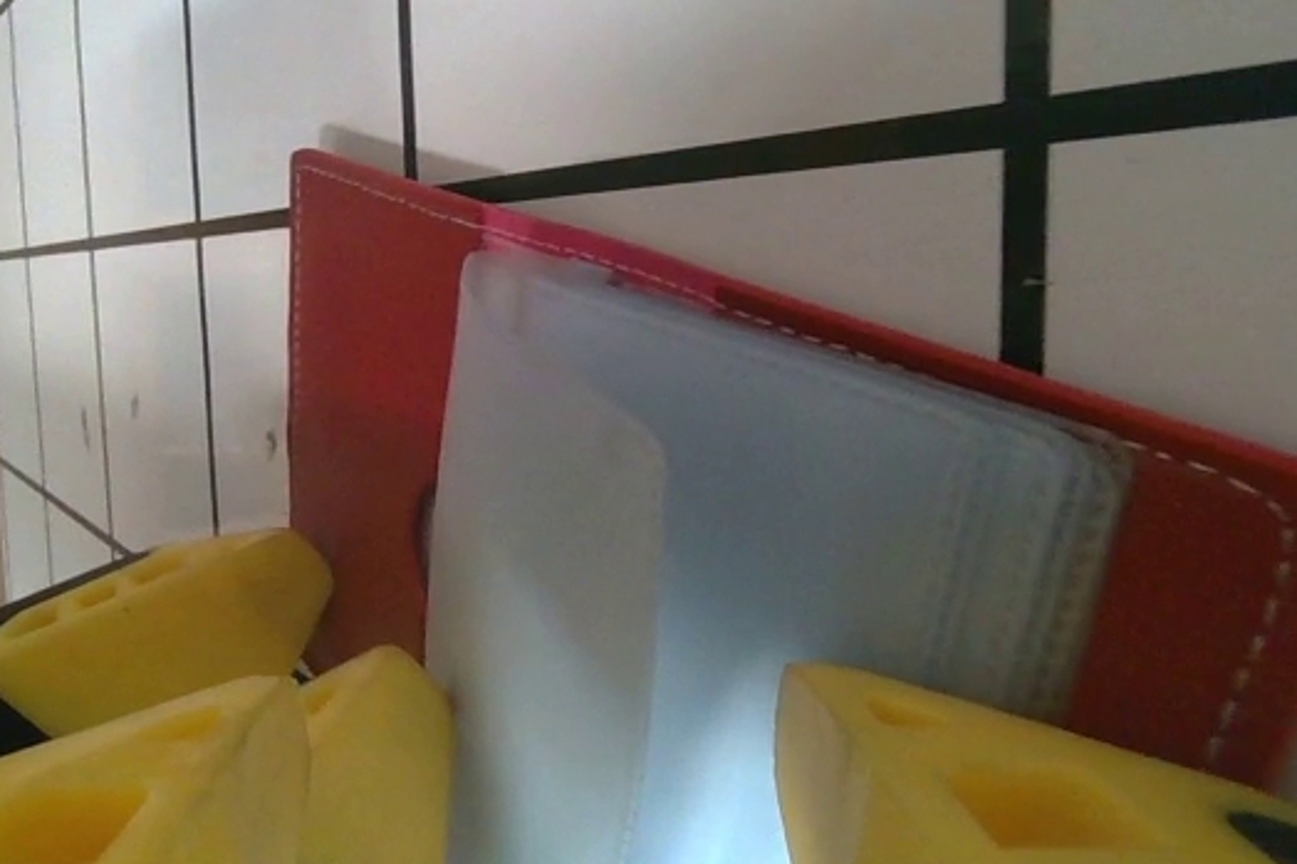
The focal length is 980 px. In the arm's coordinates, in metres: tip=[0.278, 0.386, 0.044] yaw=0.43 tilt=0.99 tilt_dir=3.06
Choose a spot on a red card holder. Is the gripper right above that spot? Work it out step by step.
Red card holder: at (1196, 659)
Where the gripper would land: (694, 671)
Offset right in the picture ≈ 0.045 m
Offset up in the picture ≈ 0.011 m
Picture right, in the arm's axes = (cos(yaw), sin(yaw)) = (cos(0.43), sin(0.43)) = (0.909, 0.417)
Picture up, in the arm's axes = (-sin(yaw), cos(yaw)) = (-0.417, 0.909)
Move = offset right × picture right + offset up × picture up = 0.045 × (0.909, 0.417) + 0.011 × (-0.417, 0.909) = (0.036, 0.029) m
Target = tip + move = (0.278, 0.386) + (0.036, 0.029) = (0.314, 0.415) m
Distance to move = √(0.036² + 0.029²) = 0.046 m
Lined up (within 0.02 m)? 0.046 ≥ 0.02, so no
